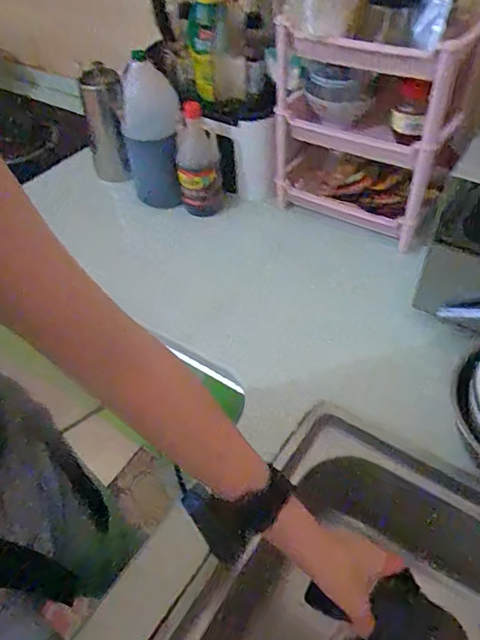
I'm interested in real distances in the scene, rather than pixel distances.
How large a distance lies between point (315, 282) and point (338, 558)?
2.281 feet

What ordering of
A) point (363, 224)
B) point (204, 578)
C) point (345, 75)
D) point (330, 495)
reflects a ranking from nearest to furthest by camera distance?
point (204, 578) < point (330, 495) < point (345, 75) < point (363, 224)

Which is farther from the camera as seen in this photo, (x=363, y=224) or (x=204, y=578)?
(x=363, y=224)

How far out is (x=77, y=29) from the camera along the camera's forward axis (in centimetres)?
120.8

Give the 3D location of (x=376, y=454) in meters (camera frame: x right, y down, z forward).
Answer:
(0.181, 0.179, 0.661)

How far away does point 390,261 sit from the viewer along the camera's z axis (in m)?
0.960

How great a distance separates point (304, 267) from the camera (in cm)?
107.3

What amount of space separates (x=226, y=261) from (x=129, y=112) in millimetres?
375

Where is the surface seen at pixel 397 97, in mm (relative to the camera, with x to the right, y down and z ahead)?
(264, -374, 834)

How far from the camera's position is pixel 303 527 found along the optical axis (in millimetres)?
431

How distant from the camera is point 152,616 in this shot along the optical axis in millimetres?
699

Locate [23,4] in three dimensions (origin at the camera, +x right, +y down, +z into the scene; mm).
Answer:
(-536, -779, 1228)

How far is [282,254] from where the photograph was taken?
1.083m

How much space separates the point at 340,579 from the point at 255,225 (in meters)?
0.785

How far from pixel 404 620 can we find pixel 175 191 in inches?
33.43

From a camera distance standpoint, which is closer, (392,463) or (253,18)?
(392,463)

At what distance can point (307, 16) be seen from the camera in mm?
770

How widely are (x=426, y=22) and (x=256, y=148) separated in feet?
1.181

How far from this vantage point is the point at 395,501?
25.58 inches

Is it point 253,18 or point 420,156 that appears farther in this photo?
point 253,18

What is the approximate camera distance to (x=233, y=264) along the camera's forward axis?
114.9 centimetres

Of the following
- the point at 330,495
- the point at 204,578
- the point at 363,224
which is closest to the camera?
the point at 204,578

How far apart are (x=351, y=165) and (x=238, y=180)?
0.242m
